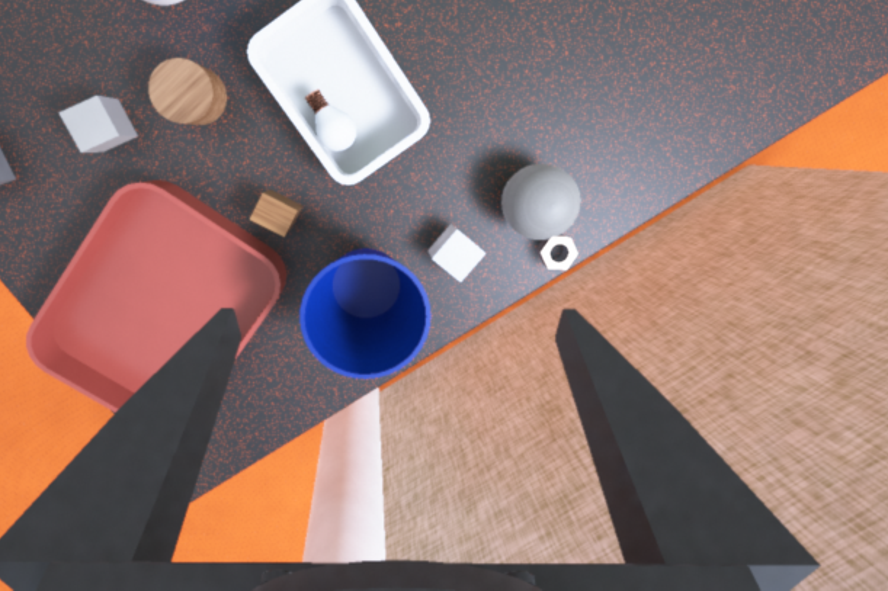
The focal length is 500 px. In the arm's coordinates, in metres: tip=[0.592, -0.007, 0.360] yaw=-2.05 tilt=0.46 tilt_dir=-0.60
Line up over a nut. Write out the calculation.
Nut: at (563, 259)
Spot straight below the gripper: (378, 204)
Gap right in the image ≈ 0.151 m
Gap up in the image ≈ -0.045 m
Image right, in the arm's axes = (cos(yaw), sin(yaw)) = (cos(-2.05), sin(-2.05)) = (-0.461, -0.887)
Image up, in the arm's axes = (-sin(yaw), cos(yaw)) = (0.887, -0.461)
Move = gap right × image right + gap up × image up = 0.151 × (-0.461, -0.887) + (-0.045) × (0.887, -0.461) = (-0.110, -0.113) m
Goal = tip + move = (0.592, -0.007) + (-0.110, -0.113) = (0.482, -0.120) m
Length of the move = √((-0.110)² + (-0.113)²) = 0.158 m
Lined up before moving (within 0.02 m)? 0.158 ≥ 0.02, so no
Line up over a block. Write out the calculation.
Block: at (455, 253)
Spot straight below the gripper: (378, 204)
Gap right in the image ≈ 0.058 m
Gap up in the image ≈ -0.034 m
Image right, in the arm's axes = (cos(yaw), sin(yaw)) = (cos(-2.05), sin(-2.05)) = (-0.461, -0.887)
Image up, in the arm's axes = (-sin(yaw), cos(yaw)) = (0.887, -0.461)
Move = gap right × image right + gap up × image up = 0.058 × (-0.461, -0.887) + (-0.034) × (0.887, -0.461) = (-0.057, -0.036) m
Goal = tip + move = (0.592, -0.007) + (-0.057, -0.036) = (0.535, -0.043) m
Length of the move = √((-0.057)² + (-0.036)²) = 0.067 m
Lined up before moving (within 0.02 m)? 0.067 ≥ 0.02, so no
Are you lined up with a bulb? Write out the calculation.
Bulb: at (332, 122)
Spot straight below the gripper: (378, 204)
Gap right in the image ≈ -0.033 m
Gap up in the image ≈ 0.062 m
Image right, in the arm's axes = (cos(yaw), sin(yaw)) = (cos(-2.05), sin(-2.05)) = (-0.461, -0.887)
Image up, in the arm's axes = (-sin(yaw), cos(yaw)) = (0.887, -0.461)
Move = gap right × image right + gap up × image up = -0.033 × (-0.461, -0.887) + 0.062 × (0.887, -0.461) = (0.070, 0.001) m
Goal = tip + move = (0.592, -0.007) + (0.070, 0.001) = (0.662, -0.006) m
Length of the move = √(0.070² + 0.001²) = 0.070 m
Lined up (within 0.02 m)? 0.070 ≥ 0.02, so no
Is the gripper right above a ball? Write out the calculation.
Ball: at (541, 201)
Spot straight below the gripper: (378, 204)
Gap right in the image ≈ 0.113 m
Gap up in the image ≈ 0.008 m
Image right, in the arm's axes = (cos(yaw), sin(yaw)) = (cos(-2.05), sin(-2.05)) = (-0.461, -0.887)
Image up, in the arm's axes = (-sin(yaw), cos(yaw)) = (0.887, -0.461)
Move = gap right × image right + gap up × image up = 0.113 × (-0.461, -0.887) + 0.008 × (0.887, -0.461) = (-0.045, -0.104) m
Goal = tip + move = (0.592, -0.007) + (-0.045, -0.104) = (0.547, -0.111) m
Length of the move = √((-0.045)² + (-0.104)²) = 0.113 m
Lined up (within 0.02 m)? 0.113 ≥ 0.02, so no
